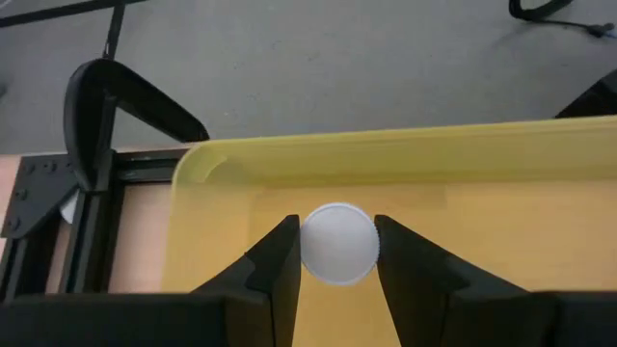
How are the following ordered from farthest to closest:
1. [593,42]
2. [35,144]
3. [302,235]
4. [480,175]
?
[35,144], [593,42], [480,175], [302,235]

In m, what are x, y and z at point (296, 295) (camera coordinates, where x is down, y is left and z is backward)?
(0.035, 0.004, -0.092)

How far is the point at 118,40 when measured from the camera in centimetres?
145.2

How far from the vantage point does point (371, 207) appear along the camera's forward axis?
180mm

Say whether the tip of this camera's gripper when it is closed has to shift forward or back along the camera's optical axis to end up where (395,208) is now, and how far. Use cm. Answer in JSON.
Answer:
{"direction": "forward", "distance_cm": 6.8}

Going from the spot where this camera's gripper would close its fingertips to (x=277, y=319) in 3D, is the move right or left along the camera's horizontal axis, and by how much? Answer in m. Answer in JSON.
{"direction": "left", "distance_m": 0.017}

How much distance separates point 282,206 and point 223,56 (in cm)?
125.8

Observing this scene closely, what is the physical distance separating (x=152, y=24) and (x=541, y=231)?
1.693 m

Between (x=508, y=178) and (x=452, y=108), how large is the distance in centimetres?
93.2

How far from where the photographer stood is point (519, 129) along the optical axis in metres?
0.113

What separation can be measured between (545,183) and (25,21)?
2330 mm

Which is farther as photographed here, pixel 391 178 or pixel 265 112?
pixel 265 112

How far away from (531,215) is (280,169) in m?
0.135

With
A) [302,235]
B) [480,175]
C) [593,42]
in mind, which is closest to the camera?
[302,235]

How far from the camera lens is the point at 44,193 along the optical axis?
0.710ft

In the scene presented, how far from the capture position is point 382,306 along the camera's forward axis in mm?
168

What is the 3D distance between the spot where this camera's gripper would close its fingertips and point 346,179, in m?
0.075

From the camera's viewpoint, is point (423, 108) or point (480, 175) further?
point (423, 108)

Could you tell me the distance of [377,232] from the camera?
0.327ft

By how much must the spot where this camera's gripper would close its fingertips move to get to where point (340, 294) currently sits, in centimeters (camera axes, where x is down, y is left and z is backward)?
(4.7, -0.7, -6.5)

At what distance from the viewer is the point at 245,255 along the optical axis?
76 mm

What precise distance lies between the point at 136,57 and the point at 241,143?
5.125 feet

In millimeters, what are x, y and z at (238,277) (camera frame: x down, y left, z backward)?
(21, 15, -65)

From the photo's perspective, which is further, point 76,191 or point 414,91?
point 414,91

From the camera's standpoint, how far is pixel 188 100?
50.09 inches

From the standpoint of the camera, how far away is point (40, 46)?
1551 millimetres

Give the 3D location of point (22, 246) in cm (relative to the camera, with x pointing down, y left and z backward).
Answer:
(4.8, 19.9, -21.4)
